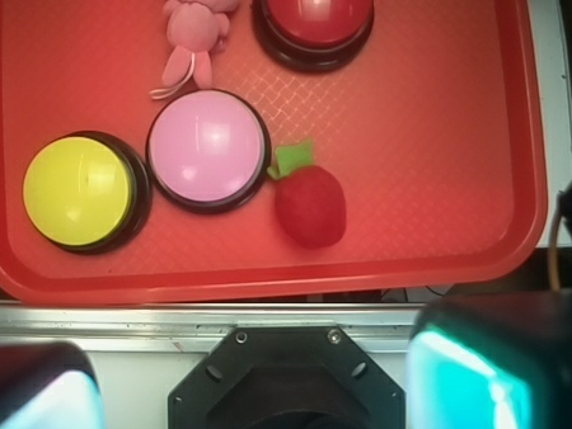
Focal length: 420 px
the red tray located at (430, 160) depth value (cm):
30.6
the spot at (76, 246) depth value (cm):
26.3
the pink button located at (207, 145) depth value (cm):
26.3
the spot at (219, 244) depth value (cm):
29.1
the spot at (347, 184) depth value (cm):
29.9
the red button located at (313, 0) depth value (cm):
26.5
